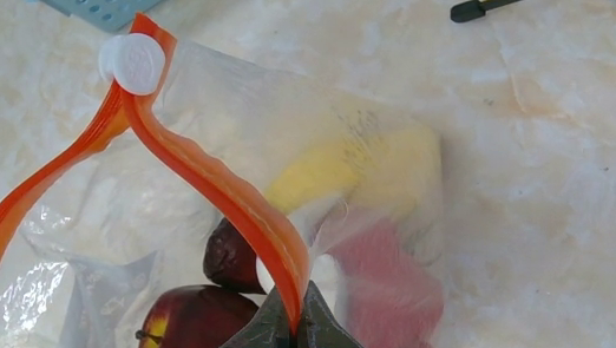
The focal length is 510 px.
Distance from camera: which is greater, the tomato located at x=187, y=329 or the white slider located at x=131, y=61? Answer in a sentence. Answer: Ranking the tomato located at x=187, y=329 and the white slider located at x=131, y=61 by depth, the farther comes out as the tomato.
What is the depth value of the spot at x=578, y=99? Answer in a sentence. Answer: From the viewpoint of this photo, the spot at x=578, y=99 is 34.3 cm away.
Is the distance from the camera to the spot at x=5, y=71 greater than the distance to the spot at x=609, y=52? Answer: Yes
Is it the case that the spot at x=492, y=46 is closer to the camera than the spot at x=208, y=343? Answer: No
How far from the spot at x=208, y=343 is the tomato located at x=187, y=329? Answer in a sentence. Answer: A string stretched from the tomato located at x=187, y=329 to the spot at x=208, y=343 would measure 1.2 cm.
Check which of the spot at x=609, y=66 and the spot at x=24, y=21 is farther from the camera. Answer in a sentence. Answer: Between the spot at x=24, y=21 and the spot at x=609, y=66, the one that lies farther from the camera is the spot at x=24, y=21.
